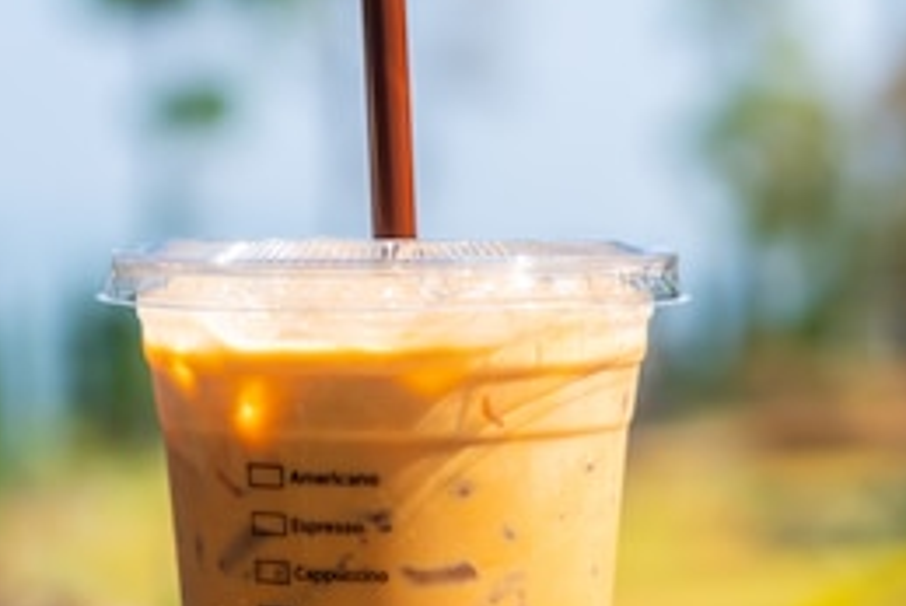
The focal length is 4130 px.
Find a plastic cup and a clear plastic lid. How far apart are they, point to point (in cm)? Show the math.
Plastic cup: pixel (393, 572), depth: about 71.1 cm
Clear plastic lid: pixel (390, 274), depth: about 70.6 cm
Difference in the image plane: about 5.1 cm
Depth difference = 71.1 - 70.6 = 0.5 cm
Total distance = sqrt(difference in the image plane^2 + depth difference^2) = sqrt(5.1^2 + 0.5^2) = 5.1 cm
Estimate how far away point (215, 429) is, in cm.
72.1
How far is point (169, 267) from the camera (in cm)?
72.4
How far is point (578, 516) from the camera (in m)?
0.728
